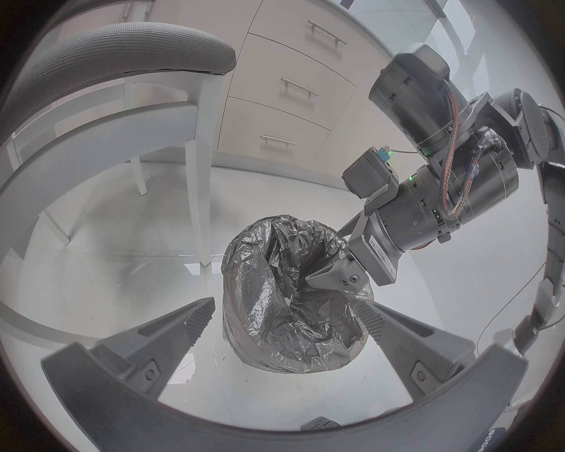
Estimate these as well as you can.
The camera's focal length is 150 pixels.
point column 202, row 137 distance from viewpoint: 14.2 cm.
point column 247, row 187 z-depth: 66.7 cm.
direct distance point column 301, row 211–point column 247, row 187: 27.2 cm.
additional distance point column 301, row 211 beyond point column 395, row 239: 59.7 cm.
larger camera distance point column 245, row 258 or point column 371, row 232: Point column 245, row 258.
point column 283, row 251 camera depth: 23.7 cm.
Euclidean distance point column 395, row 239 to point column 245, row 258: 15.8 cm.
